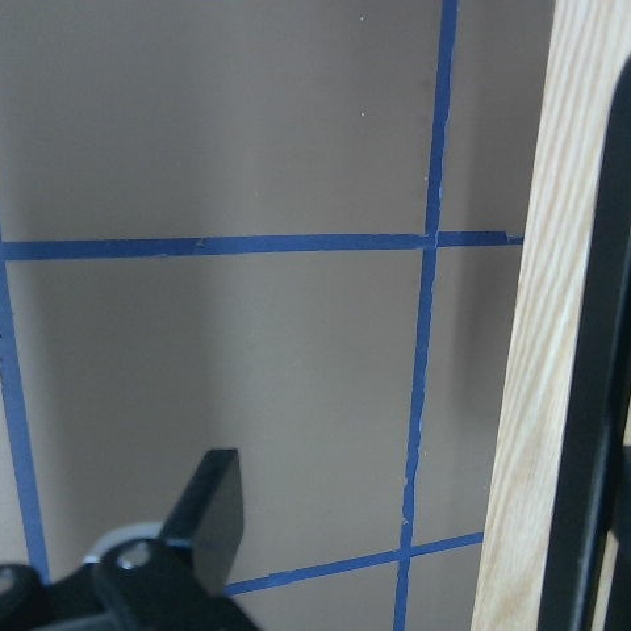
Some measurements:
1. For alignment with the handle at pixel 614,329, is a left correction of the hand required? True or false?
false
